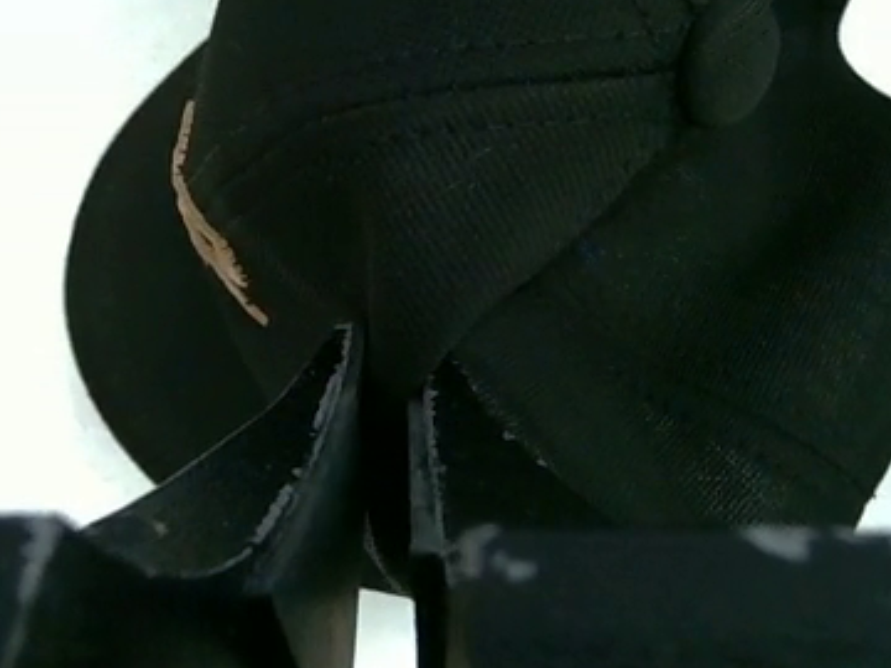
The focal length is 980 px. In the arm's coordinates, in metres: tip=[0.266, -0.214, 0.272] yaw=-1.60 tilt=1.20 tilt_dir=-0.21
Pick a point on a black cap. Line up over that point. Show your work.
Black cap: at (585, 124)
Where the gripper would land: (397, 345)
Offset right in the picture ≈ 0.011 m
Offset up in the picture ≈ 0.024 m
Picture right, in the arm's axes = (cos(yaw), sin(yaw)) = (cos(-1.60), sin(-1.60)) = (-0.029, -1.000)
Picture up, in the arm's axes = (-sin(yaw), cos(yaw)) = (1.000, -0.029)
Move = offset right × picture right + offset up × picture up = 0.011 × (-0.029, -1.000) + 0.024 × (1.000, -0.029) = (0.024, -0.012) m
New position = tip + move = (0.266, -0.214) + (0.024, -0.012) = (0.290, -0.226) m
Distance to move = √(0.024² + (-0.012)²) = 0.027 m
Lined up to begin with (within 0.02 m)? 0.027 ≥ 0.02, so no
